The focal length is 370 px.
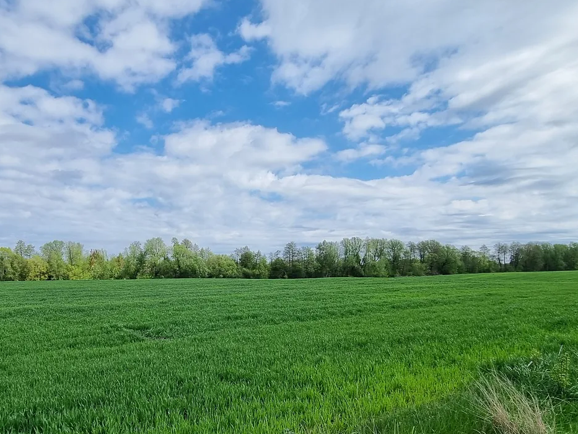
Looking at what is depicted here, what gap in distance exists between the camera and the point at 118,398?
231 inches

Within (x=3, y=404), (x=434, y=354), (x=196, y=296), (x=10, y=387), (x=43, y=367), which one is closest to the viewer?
(x=3, y=404)

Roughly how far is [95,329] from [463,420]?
44.2ft

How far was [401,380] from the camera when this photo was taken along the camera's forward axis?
24.9 feet

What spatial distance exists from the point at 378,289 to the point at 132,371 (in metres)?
35.3

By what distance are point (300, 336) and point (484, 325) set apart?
7434 millimetres

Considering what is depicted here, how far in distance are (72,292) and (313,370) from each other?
40.9 metres

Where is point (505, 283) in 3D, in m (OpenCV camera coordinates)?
(24.68, 8.59, 49.55)

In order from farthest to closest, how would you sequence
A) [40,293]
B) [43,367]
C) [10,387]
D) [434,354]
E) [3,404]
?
1. [40,293]
2. [434,354]
3. [43,367]
4. [10,387]
5. [3,404]

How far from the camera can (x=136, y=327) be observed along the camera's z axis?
1484cm

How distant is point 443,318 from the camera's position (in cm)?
1743

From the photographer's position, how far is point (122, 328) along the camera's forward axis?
46.7ft

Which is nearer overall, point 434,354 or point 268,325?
point 434,354

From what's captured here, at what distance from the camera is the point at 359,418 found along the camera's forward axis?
5.54 metres

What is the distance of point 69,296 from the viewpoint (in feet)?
109

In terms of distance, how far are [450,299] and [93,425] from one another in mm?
27412

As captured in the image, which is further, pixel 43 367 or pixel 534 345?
pixel 534 345

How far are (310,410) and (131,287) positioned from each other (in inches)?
1869

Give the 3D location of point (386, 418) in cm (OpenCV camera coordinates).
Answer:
(134, 293, 539)

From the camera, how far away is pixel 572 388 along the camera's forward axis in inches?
257

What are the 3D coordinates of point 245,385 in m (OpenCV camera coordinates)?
(-0.90, 3.35, 6.96)

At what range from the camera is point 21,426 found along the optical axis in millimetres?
4486

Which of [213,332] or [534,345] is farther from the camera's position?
[213,332]
